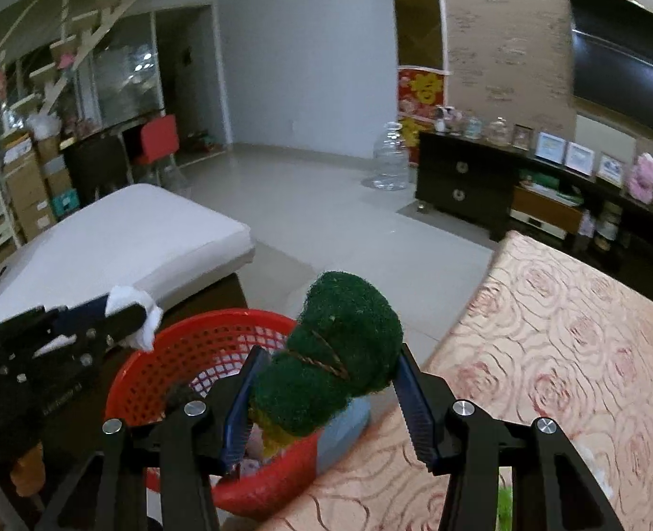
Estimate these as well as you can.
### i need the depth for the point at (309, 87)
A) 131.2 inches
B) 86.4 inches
B) 86.4 inches

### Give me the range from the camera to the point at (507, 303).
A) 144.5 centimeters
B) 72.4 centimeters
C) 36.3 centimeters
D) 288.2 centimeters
C) 36.3 centimeters

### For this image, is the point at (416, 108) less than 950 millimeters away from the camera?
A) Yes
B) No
B) No

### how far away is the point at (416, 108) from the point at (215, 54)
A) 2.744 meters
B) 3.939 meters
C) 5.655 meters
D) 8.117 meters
A) 2.744 meters

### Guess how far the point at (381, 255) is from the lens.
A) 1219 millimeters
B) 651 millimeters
A) 1219 millimeters

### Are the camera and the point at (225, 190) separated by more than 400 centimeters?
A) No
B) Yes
A) No

